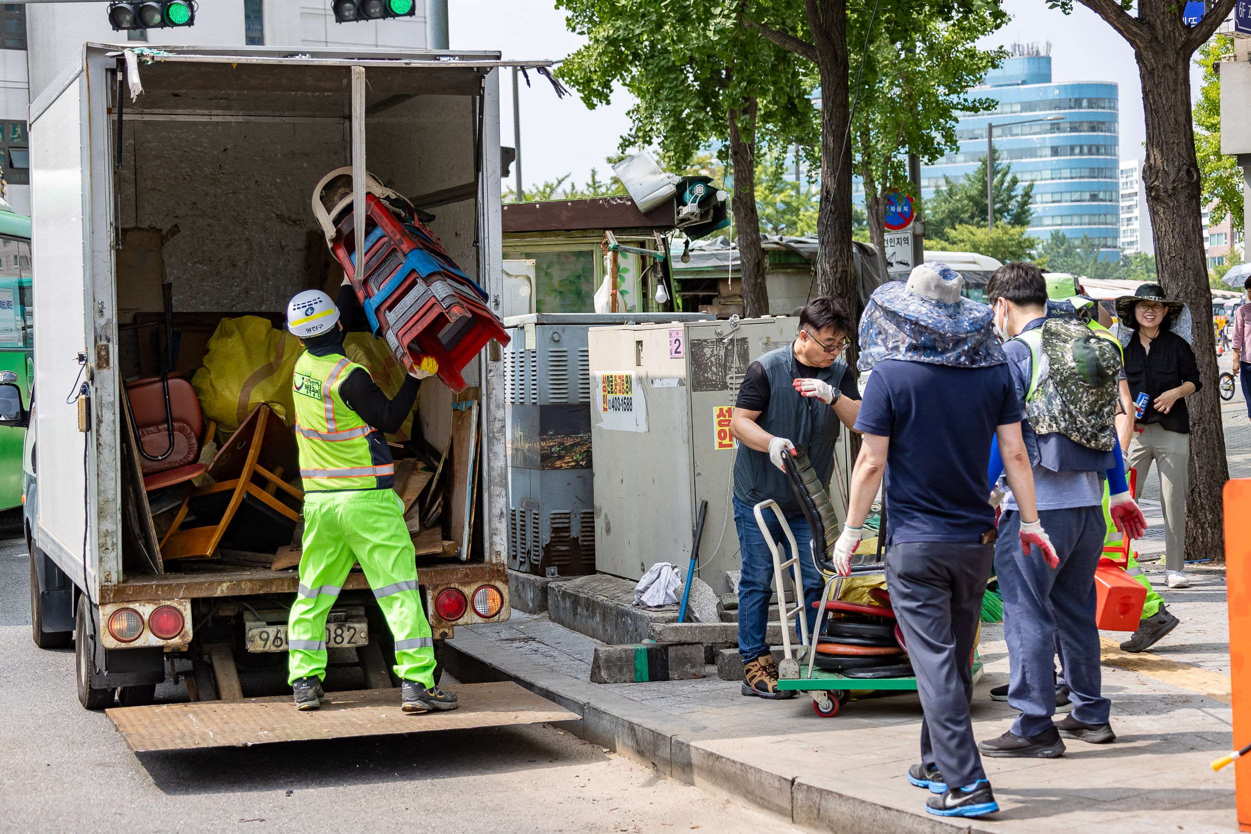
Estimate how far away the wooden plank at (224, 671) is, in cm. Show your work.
Edges: (217, 642), (231, 700)
True size ≈ 27.6 cm
Size in pixels = √((231 - 217)² + (700 - 642)²) = 60 px
Focal length ≈ 1360 px
Depth = focal length × true size / size in pixels = 1360 × 27.6 / 60 = 625.6 cm
